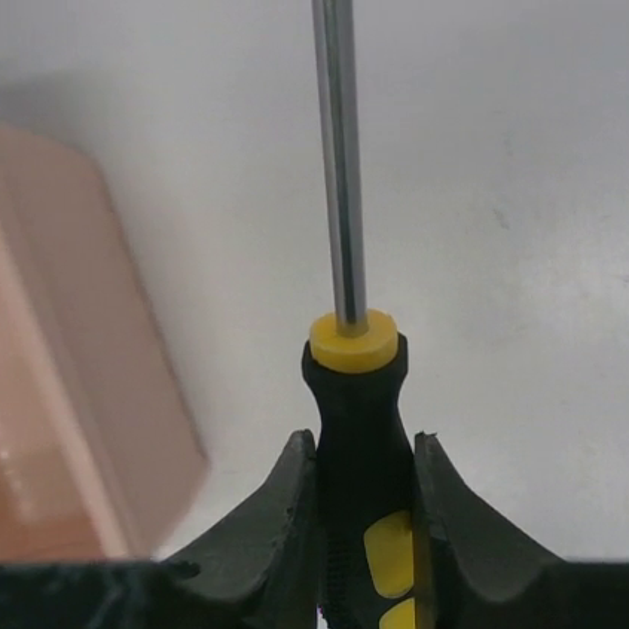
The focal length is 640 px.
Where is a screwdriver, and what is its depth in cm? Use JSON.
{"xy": [356, 347], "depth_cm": 12.4}
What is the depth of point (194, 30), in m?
0.400
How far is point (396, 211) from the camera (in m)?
0.403
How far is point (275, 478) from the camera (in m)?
0.105
